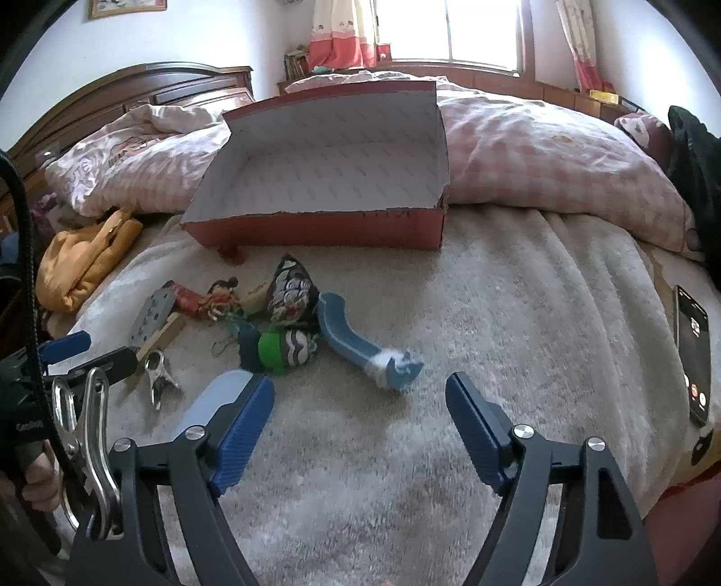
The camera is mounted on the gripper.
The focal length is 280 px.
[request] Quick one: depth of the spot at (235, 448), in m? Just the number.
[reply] 0.070
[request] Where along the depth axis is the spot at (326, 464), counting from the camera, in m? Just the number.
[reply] 0.118
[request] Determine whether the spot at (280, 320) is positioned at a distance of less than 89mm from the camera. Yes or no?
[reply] No.
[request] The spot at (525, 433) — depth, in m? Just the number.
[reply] 0.066
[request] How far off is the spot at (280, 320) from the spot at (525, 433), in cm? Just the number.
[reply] 13.4
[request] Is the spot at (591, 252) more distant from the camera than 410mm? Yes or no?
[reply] No.
